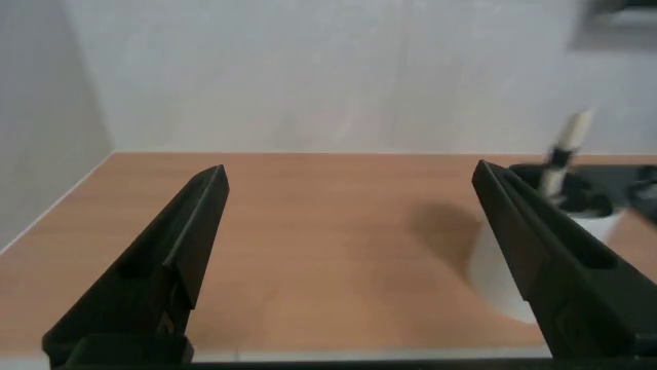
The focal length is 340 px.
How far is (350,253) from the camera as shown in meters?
0.62

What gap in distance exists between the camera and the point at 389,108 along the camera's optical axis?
0.92 m

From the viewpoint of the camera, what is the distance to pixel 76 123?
31.23 inches

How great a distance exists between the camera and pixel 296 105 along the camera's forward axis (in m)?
0.90

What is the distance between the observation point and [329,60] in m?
0.83

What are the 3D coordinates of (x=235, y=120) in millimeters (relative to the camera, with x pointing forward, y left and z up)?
(916, 258, 186)

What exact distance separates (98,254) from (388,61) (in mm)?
758

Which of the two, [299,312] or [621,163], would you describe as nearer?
[299,312]

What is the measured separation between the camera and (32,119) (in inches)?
26.17

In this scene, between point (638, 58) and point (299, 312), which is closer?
point (299, 312)

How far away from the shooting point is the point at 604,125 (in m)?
1.00

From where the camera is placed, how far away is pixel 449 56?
2.767 feet

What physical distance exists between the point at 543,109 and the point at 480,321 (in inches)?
28.41

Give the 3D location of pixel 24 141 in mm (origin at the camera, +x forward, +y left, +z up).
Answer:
(650, 609, 93)

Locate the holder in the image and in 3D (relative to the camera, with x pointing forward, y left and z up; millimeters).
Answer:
(497, 269), at (512, -260, -126)

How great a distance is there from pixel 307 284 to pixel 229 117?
553mm

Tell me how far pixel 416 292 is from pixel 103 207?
65.3 centimetres

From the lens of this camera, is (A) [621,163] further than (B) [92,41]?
Yes
